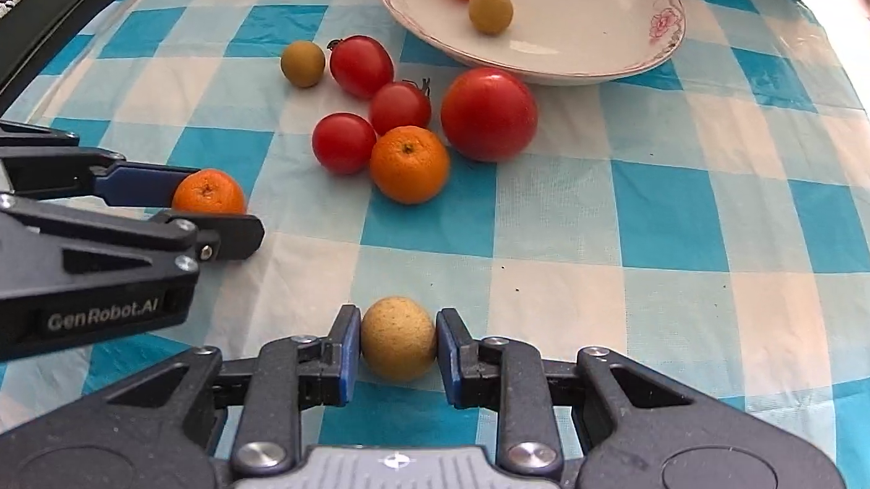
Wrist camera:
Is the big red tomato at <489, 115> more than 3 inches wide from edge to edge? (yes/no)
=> No
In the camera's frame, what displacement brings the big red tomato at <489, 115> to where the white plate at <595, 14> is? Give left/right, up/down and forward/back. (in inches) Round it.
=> Right: 3 inches, then up: 3 inches, then forward: 3 inches
